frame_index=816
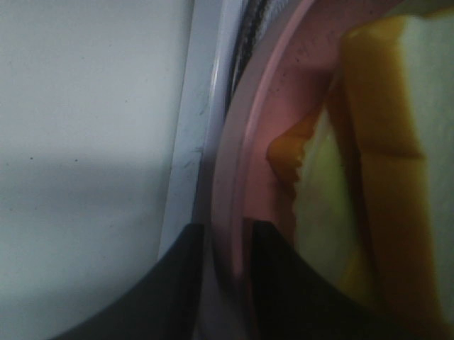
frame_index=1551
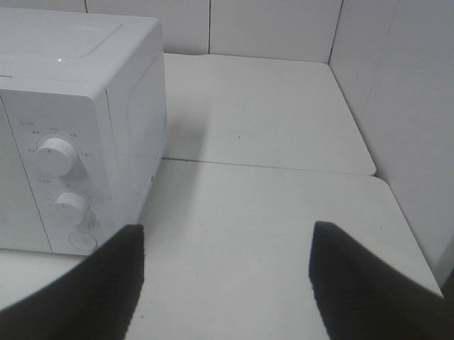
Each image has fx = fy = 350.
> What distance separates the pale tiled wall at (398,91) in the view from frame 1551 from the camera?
About 63.4cm.
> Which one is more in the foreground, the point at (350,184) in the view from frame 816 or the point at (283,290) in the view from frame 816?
The point at (283,290) in the view from frame 816.
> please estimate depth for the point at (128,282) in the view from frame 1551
About 10.2cm.
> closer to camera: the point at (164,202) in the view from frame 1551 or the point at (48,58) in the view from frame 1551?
The point at (48,58) in the view from frame 1551.
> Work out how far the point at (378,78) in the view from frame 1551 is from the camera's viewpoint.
About 72.6cm.
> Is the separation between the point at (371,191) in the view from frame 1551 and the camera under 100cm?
Yes.
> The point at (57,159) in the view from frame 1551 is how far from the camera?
About 35.5cm.
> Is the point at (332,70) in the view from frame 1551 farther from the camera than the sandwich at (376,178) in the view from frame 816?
Yes.
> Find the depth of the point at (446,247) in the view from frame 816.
About 10.9cm.
